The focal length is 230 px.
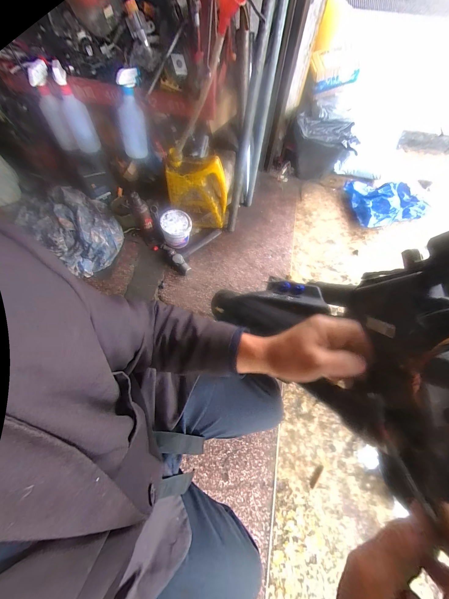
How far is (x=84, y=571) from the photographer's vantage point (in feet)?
0.55

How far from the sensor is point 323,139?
0.96 m

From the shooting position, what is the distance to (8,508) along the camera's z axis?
135 millimetres

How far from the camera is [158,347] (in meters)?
0.33

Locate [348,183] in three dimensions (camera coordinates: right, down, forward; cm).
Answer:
(60.2, -55.9, 108.8)

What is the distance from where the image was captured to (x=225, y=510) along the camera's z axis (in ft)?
1.64

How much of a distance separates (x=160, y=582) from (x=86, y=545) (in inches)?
12.80

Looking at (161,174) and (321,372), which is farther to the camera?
(161,174)

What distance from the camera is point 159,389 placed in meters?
0.44

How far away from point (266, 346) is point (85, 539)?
23.5 centimetres

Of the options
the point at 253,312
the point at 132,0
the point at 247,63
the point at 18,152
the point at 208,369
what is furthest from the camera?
the point at 18,152

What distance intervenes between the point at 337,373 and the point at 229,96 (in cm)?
106.8

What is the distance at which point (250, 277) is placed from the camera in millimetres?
956

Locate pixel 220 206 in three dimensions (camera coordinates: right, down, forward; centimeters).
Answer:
(-1.7, -38.4, 92.7)

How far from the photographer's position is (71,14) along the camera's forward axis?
2.030ft

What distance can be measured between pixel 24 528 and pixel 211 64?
86.0 centimetres

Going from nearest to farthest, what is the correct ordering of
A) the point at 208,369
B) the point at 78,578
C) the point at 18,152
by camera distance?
the point at 78,578 → the point at 208,369 → the point at 18,152

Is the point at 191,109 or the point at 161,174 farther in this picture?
the point at 161,174

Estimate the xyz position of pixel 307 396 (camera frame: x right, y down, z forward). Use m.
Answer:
(0.294, 0.344, 0.796)

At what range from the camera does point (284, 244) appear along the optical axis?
1011mm

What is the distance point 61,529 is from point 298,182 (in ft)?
4.40

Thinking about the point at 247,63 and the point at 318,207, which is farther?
the point at 318,207

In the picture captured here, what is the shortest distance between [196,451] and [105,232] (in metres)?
0.87
